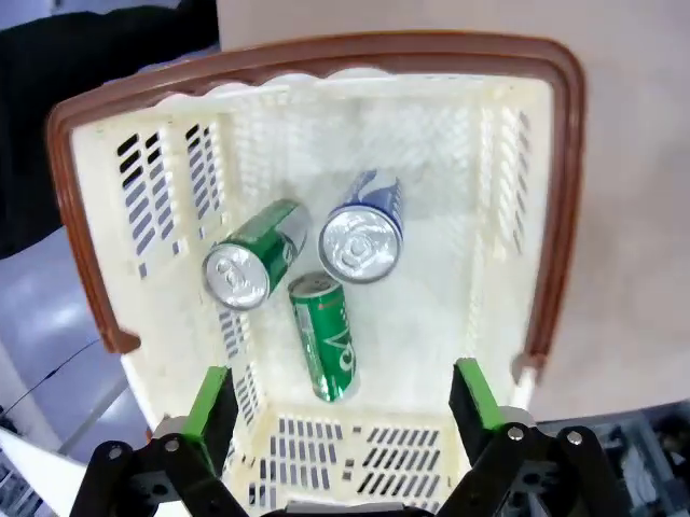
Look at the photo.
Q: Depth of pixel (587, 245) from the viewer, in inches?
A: roughly 13.0 inches
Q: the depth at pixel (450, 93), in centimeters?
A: roughly 29.7 centimeters
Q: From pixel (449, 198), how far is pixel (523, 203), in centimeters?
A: roughly 15.2 centimeters
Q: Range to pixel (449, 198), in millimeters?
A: roughly 338 millimeters
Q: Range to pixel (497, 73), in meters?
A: roughly 0.120 meters
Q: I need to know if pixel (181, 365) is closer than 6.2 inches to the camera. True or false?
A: false
